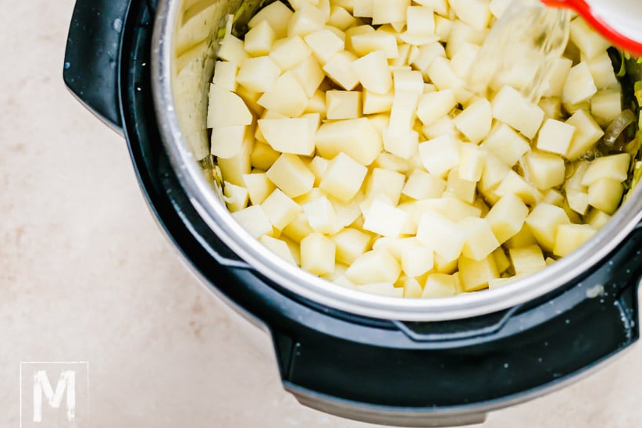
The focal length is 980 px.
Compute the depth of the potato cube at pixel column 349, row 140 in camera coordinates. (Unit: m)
It's about 0.406 m away.
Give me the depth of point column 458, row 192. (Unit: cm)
Looks like 41.3 cm.
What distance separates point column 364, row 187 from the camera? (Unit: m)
It's roughly 0.416 m from the lens.
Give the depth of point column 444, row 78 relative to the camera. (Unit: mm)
It's about 424 mm away.
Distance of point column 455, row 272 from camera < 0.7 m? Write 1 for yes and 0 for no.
1
